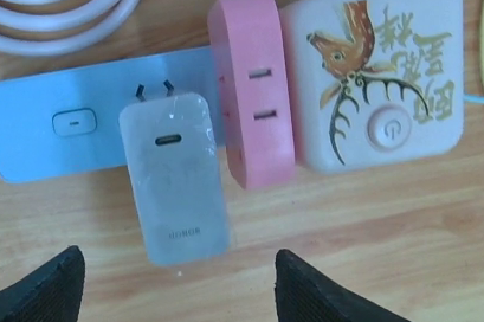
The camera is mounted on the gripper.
How far across, left or right, is the pale blue socket strip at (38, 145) from the jaws?
left: 6.0 cm
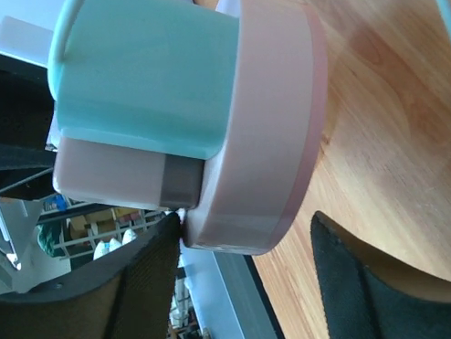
How far across, left or right, is the teal charger from the jaws?
left: 2.6 cm
